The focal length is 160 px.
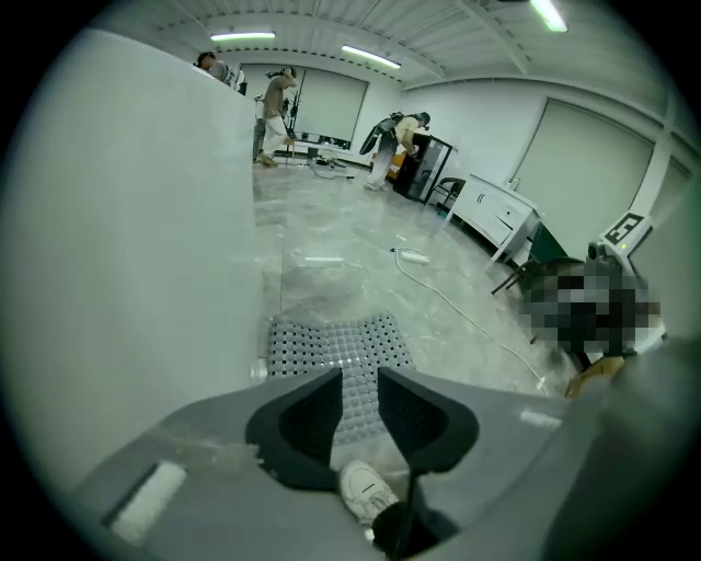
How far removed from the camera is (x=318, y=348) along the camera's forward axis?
467 millimetres

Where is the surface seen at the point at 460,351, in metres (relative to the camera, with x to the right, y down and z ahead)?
(0.453, 0.290, 0.583)

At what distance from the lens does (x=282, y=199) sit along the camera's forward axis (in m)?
1.239

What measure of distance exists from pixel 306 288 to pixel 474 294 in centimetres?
101.8

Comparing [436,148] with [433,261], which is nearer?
[433,261]

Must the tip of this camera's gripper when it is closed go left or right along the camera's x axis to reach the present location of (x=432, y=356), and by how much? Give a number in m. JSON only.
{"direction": "right", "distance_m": 0.289}

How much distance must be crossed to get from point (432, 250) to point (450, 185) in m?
2.026

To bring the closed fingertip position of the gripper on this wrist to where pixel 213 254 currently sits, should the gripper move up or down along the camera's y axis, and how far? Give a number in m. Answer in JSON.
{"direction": "up", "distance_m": 0.091}

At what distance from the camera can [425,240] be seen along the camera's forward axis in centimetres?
130.5

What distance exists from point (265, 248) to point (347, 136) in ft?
16.894

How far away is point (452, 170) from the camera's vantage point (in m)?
2.309

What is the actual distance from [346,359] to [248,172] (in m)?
0.576

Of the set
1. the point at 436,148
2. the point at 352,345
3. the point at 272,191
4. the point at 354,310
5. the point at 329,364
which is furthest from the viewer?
the point at 436,148

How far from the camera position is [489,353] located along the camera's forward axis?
0.601 metres

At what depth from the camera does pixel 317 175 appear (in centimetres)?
219.6

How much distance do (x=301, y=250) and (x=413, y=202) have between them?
89.25 inches

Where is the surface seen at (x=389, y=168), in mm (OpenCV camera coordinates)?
(529, -1595, 2014)

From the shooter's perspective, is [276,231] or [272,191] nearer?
[276,231]

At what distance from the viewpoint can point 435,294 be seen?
81.0 centimetres

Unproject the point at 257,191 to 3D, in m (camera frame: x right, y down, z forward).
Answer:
(-0.870, -0.842, 1.297)

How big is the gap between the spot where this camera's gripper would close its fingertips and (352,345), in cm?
42.5

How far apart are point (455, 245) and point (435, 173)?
153.1 cm

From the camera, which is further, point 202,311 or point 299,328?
point 299,328

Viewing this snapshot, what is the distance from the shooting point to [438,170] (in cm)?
209.4

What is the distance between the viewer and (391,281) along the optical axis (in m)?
0.798

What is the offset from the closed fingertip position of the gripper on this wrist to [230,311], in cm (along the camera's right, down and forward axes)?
(-22.2, 0.0, 14.0)

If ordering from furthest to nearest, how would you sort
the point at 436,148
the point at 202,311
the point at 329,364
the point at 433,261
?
the point at 436,148
the point at 433,261
the point at 329,364
the point at 202,311
